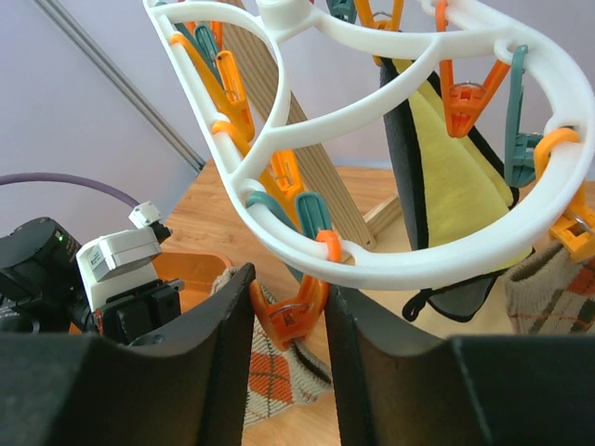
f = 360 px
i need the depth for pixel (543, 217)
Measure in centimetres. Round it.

Roughly 10 centimetres.

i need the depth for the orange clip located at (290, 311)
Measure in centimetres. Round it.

Roughly 13 centimetres.

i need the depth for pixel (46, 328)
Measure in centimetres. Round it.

Roughly 33 centimetres.

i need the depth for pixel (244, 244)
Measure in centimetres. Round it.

Roughly 82 centimetres.

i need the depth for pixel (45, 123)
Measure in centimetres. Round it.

Roughly 83 centimetres.

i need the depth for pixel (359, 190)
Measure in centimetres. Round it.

Roughly 76 centimetres.

